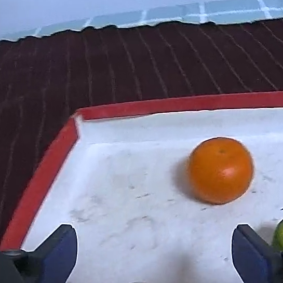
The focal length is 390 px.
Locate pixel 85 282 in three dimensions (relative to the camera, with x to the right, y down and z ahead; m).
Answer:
(-0.033, 0.082, 0.214)

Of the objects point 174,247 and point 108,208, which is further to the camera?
point 108,208

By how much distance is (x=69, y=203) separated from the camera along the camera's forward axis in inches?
10.50

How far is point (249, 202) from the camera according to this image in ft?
0.786

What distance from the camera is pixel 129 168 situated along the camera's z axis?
11.30 inches

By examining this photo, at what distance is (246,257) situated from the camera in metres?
0.118

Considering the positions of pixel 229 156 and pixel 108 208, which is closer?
pixel 229 156

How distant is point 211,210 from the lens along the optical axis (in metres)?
0.242

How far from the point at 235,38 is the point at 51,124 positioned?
0.770 feet

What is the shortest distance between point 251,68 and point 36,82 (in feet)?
0.795

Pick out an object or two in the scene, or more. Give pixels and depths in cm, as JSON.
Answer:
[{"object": "red-rimmed tray", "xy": [39, 188], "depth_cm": 24.7}]

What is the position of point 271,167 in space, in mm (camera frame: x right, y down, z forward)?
(90, 18, 259)

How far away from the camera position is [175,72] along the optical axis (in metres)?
0.398

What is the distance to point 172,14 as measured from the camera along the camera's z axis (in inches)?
21.88

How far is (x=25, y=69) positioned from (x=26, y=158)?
19.0 cm

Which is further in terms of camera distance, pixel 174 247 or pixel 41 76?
pixel 41 76

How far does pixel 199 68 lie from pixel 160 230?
0.695 feet

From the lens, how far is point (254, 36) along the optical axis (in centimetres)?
43.6
